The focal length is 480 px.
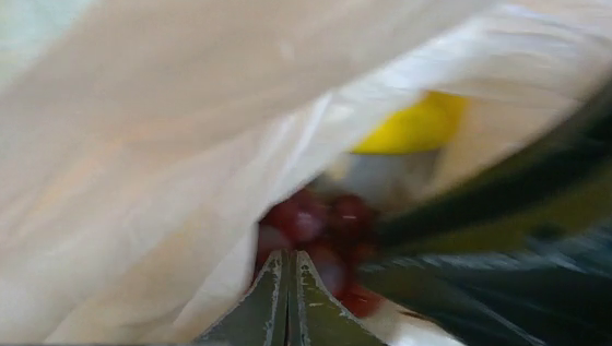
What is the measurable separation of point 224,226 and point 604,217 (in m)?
0.097

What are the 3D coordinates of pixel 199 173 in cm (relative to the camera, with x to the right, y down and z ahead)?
(-3.2, 0.0, 14.0)

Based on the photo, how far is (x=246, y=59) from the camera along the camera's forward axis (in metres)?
0.154

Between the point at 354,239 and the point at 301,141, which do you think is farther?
the point at 354,239

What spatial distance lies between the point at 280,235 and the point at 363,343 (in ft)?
0.288

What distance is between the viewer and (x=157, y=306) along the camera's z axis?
142mm

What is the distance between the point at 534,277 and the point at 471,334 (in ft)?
0.121

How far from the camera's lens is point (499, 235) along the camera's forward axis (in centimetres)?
12.3

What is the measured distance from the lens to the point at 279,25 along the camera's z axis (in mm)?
151

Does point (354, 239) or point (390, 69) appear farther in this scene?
point (354, 239)

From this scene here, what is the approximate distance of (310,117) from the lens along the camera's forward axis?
14.6cm

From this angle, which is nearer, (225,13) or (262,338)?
(262,338)

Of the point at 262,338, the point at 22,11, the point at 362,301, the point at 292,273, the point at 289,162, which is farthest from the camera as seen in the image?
the point at 22,11

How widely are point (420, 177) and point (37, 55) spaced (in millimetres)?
167

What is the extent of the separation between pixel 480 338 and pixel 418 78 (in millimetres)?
85

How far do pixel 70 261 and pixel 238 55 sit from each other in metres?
0.083

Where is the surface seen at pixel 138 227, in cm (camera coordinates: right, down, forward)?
(-5.0, 1.6, 14.0)

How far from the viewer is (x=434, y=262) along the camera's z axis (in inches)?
5.44

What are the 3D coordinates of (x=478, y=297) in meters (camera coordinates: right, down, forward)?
(0.051, 0.037, 0.140)

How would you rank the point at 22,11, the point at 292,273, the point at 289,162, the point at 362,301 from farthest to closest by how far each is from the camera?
the point at 22,11, the point at 362,301, the point at 289,162, the point at 292,273

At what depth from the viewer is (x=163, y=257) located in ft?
0.465

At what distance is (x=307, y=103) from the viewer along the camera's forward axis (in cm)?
14.6

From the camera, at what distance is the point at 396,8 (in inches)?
5.81
